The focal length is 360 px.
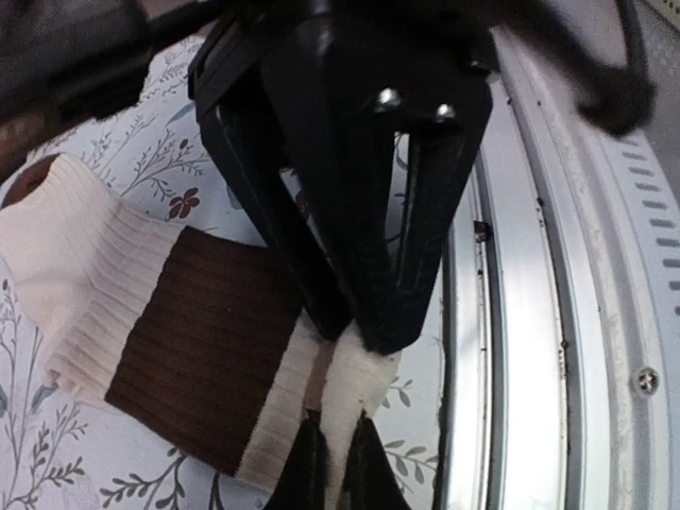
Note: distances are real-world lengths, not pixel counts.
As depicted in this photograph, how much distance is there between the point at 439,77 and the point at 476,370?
3.54 inches

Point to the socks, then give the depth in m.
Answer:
(203, 340), 0.123 m

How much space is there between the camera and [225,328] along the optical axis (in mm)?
124

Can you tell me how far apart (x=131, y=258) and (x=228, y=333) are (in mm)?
68

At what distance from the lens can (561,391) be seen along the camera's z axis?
0.330ft

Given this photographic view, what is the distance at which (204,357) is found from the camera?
0.389ft

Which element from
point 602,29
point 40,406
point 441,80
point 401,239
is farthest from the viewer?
point 602,29

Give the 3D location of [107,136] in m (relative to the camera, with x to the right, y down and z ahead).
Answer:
(-0.162, -0.081, 0.213)

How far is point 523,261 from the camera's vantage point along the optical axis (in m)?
0.13

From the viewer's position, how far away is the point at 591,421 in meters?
0.09

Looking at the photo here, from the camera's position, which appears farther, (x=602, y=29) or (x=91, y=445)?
(x=602, y=29)

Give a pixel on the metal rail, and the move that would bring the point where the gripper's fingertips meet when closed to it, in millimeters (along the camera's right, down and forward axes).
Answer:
[531,319], offset (69, -27, 22)

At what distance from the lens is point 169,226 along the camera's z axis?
0.16 metres

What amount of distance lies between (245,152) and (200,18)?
39mm

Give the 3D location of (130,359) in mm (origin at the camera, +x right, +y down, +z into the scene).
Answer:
(-81, 43, 122)

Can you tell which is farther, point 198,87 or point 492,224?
point 492,224

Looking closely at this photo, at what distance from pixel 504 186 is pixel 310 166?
0.11 metres

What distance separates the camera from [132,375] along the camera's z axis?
118 mm

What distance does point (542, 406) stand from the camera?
99 millimetres
